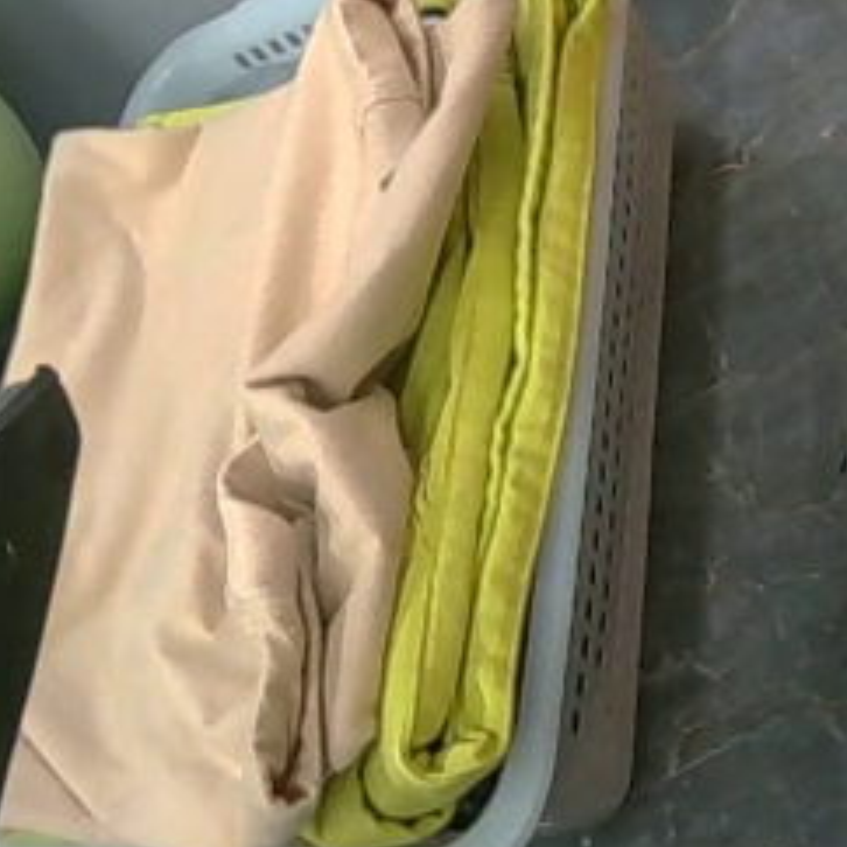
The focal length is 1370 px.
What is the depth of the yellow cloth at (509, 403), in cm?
38.3
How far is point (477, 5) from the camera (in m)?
0.407
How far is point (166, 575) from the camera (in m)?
0.401
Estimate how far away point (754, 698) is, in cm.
41.6
